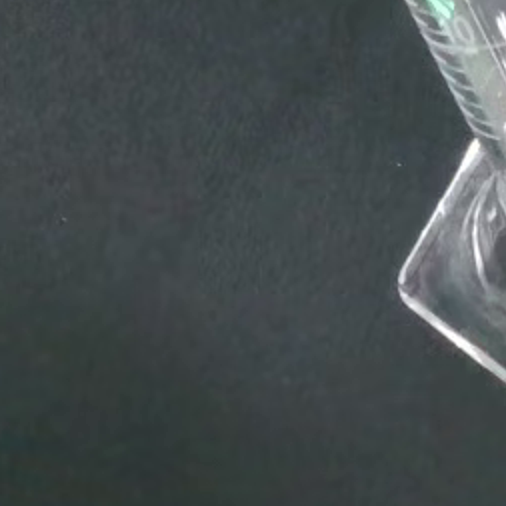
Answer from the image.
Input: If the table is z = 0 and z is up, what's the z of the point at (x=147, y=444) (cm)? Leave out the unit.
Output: 0.0
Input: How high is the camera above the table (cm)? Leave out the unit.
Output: 28.4
